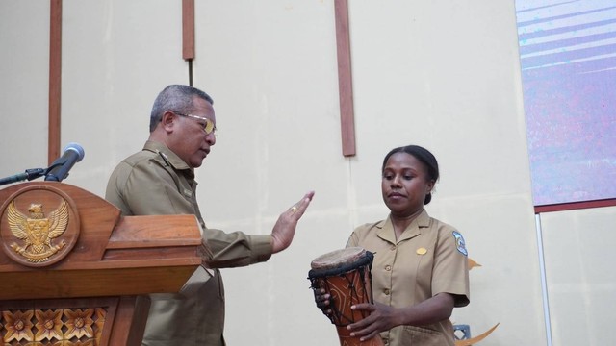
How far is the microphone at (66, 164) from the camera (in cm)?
203.5
